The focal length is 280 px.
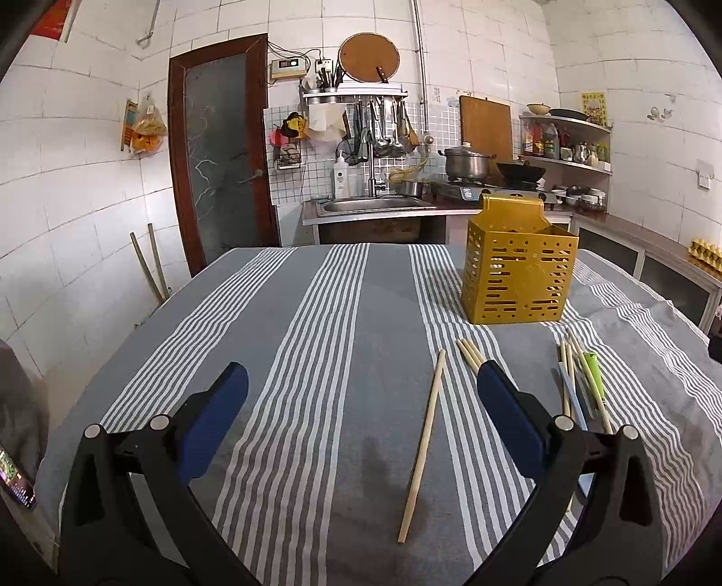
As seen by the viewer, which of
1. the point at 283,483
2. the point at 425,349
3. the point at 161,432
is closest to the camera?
the point at 161,432

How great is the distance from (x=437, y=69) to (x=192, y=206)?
5.909ft

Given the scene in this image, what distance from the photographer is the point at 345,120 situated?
1355mm

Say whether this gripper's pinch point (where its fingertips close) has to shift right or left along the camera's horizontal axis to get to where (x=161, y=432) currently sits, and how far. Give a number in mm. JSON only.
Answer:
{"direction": "left", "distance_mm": 58}

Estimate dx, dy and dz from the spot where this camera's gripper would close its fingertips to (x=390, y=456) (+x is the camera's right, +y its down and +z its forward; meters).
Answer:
(0.024, 0.099, 0.060)

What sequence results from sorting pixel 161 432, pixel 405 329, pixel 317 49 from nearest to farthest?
pixel 161 432 < pixel 405 329 < pixel 317 49

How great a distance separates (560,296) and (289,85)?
166.0 centimetres

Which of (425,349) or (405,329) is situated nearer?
(425,349)

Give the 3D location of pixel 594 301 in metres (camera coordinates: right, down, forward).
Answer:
(0.416, 0.025, 0.365)

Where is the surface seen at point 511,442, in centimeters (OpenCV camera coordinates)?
(5.0, 5.2, 7.2)

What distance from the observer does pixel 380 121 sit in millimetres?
1387

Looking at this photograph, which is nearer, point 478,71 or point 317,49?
point 317,49

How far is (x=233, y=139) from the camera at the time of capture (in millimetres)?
1353

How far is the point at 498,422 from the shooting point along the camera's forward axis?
0.085m

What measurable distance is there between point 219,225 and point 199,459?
5.782 feet

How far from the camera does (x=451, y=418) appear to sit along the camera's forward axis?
0.722 feet

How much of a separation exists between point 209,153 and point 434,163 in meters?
1.397

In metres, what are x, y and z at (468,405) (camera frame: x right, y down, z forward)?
(0.101, 0.111, 0.230)

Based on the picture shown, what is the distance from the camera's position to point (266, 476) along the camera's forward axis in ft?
0.557

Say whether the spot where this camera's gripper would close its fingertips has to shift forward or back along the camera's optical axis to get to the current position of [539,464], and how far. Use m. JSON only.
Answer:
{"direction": "back", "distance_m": 0.077}

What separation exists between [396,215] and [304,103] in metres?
0.885

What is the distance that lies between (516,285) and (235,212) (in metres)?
1.615

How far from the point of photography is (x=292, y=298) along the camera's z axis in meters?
0.436

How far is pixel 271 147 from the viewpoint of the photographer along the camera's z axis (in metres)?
1.408

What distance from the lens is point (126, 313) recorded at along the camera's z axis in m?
1.127

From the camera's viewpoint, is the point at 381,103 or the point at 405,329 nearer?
the point at 405,329

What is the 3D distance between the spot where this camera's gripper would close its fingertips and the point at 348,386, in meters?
0.150
